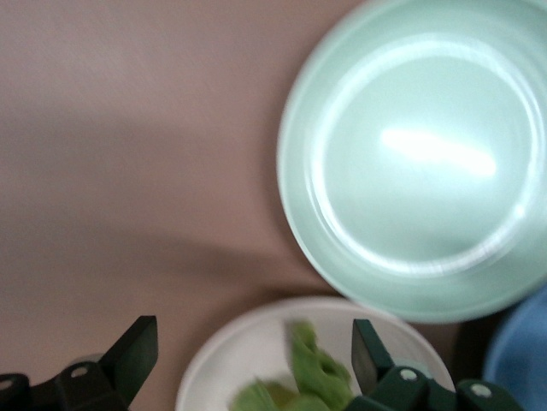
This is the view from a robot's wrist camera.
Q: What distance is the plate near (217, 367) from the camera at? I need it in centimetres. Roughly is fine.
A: 23 cm.
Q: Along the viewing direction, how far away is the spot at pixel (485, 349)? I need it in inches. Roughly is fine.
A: 10 in.
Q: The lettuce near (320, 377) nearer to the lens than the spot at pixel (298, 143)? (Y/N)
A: N.
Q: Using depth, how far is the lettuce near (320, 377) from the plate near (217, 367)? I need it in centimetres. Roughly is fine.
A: 7 cm.
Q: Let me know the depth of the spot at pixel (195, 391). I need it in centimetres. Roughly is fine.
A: 23 cm.
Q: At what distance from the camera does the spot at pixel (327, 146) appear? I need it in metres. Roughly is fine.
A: 0.21 m.
